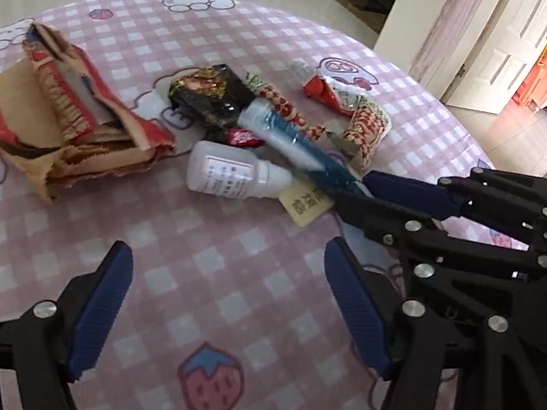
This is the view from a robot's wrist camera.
What is the length of the small white dropper bottle at its widest or tallest, whichever is longer? (Unit: centimeters) 5.2 centimetres.
Any idea how wide the small white dropper bottle is? (Unit: centimeters) 2.3 centimetres.
Estimate the distance between the camera and the small white dropper bottle. (Unit: centimeters) 14.2 centimetres.
